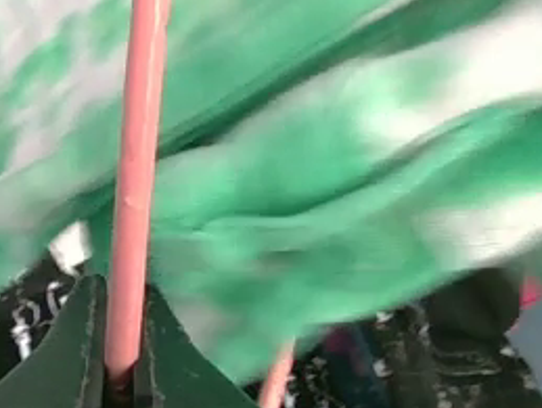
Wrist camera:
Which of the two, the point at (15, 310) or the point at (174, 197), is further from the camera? That's the point at (15, 310).
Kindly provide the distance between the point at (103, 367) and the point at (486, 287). 68.2 centimetres or so.
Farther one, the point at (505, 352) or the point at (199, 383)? The point at (505, 352) is farther.
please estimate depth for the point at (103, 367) Close to 10.0 centimetres.
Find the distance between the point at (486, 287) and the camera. About 74.9 centimetres.
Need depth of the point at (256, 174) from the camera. 13.9 centimetres or so.
